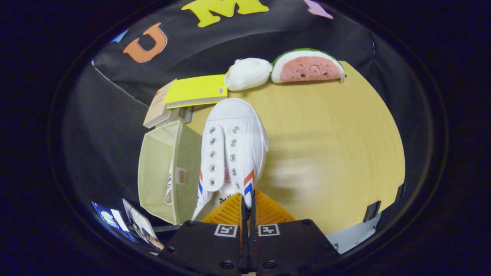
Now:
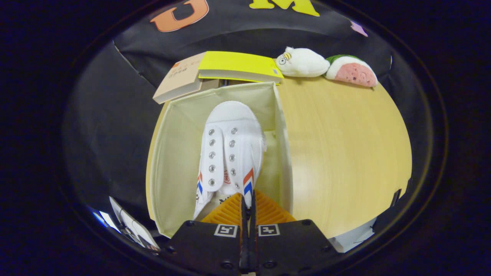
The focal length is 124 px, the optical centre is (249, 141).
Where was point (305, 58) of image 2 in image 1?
[241, 71]
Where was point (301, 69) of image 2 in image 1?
[238, 84]
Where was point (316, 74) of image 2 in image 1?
[257, 83]
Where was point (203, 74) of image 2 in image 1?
[169, 106]
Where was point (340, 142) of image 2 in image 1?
[271, 150]
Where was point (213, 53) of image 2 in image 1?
[177, 83]
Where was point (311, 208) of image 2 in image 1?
hidden
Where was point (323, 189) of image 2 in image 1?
hidden
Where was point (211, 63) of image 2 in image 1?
[173, 95]
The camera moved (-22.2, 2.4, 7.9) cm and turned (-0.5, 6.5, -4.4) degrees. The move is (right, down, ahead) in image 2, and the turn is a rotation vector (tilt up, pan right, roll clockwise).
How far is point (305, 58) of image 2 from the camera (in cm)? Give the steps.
Same point in image 1: (241, 71)
Lens distortion: too large to triangulate
Depth by eye ≈ 26.9 cm
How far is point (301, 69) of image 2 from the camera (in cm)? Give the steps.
Same point in image 1: (238, 84)
Lens distortion: too large to triangulate
Depth by eye ≈ 29.6 cm
